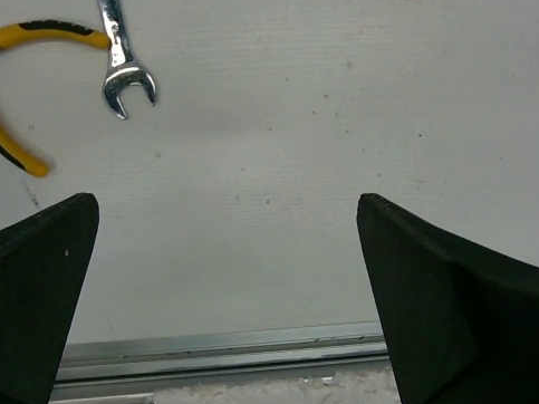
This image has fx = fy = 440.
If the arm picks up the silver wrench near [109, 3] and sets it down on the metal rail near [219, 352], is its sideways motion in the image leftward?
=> no
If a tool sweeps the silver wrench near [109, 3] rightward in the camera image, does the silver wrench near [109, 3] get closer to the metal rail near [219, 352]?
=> yes
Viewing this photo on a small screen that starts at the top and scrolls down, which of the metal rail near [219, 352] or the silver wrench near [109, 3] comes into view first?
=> the silver wrench
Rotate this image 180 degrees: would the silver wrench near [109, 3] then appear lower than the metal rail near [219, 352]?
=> yes
